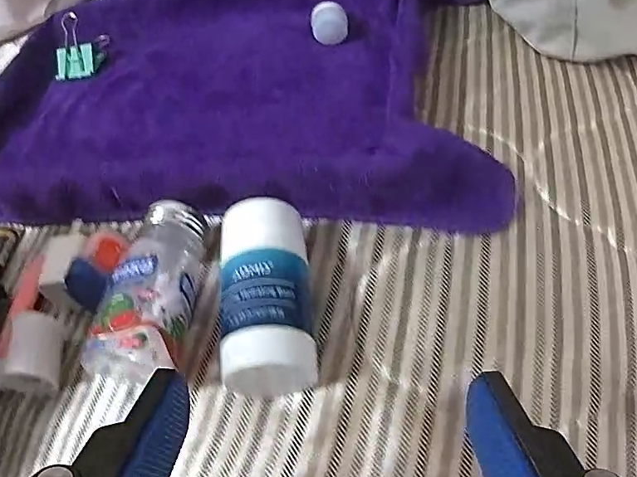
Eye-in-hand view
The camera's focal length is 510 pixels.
Q1. position of the small white bottle wrt camera, x right, y up, z backward, units cm?
A1. (-2.0, -3.6, -17.2)

